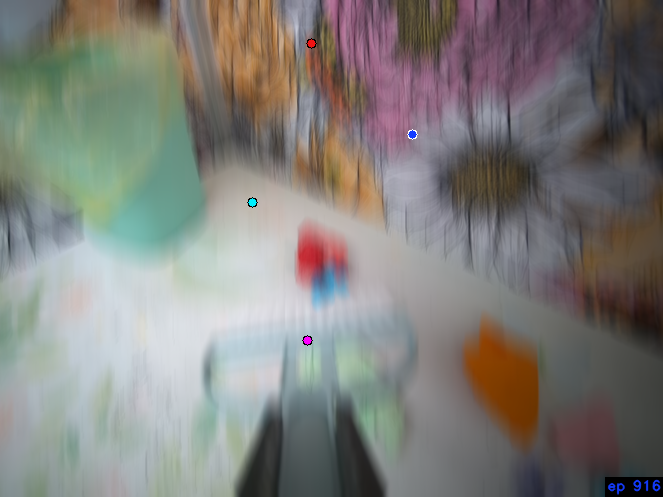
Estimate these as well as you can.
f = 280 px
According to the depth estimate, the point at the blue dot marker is 46.8 centimeters from the camera.
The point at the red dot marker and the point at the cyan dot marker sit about 29.3 centimeters from each other.
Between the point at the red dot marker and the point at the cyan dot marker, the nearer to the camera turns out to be the point at the red dot marker.
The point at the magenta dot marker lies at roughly 12.1 centimeters from the camera.
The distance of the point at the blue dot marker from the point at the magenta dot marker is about 42.7 centimeters.
